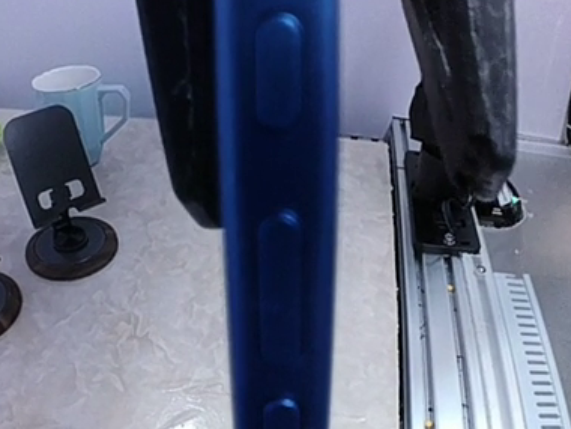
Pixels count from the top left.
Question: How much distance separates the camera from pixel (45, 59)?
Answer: 78.5 cm

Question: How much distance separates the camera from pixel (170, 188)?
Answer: 58.9 cm

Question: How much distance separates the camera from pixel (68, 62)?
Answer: 78.4 cm

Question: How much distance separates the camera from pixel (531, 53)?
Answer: 68.4 cm

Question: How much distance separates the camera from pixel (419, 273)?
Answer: 50.1 cm

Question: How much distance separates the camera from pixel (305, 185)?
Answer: 4.9 cm

